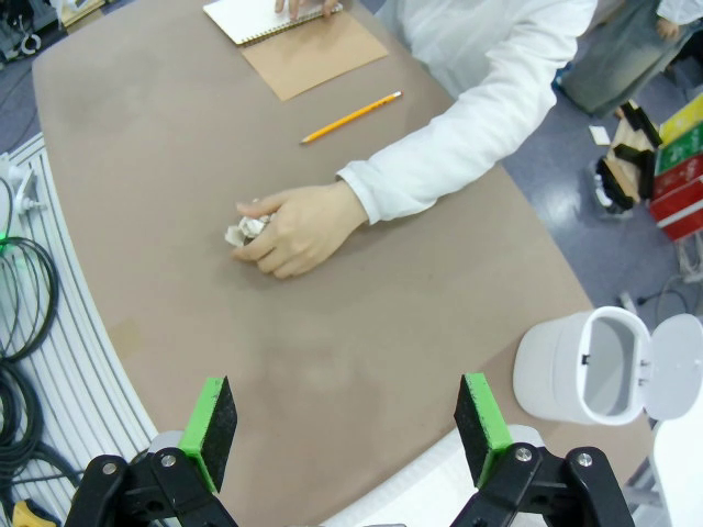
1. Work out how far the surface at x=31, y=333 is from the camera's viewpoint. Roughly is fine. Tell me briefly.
Around 0.52 m.
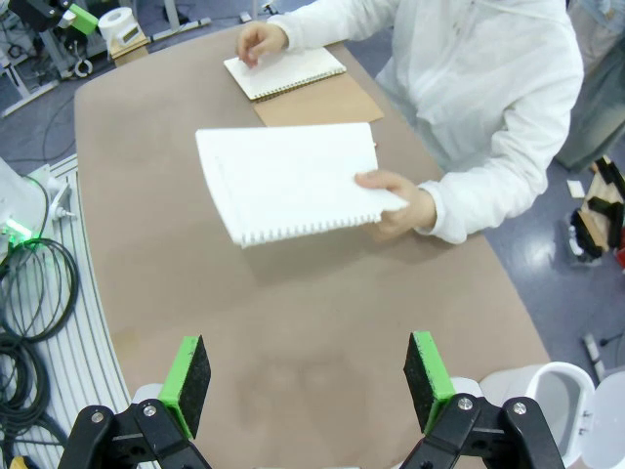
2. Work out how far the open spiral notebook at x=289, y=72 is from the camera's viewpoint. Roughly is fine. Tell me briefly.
Around 0.64 m.
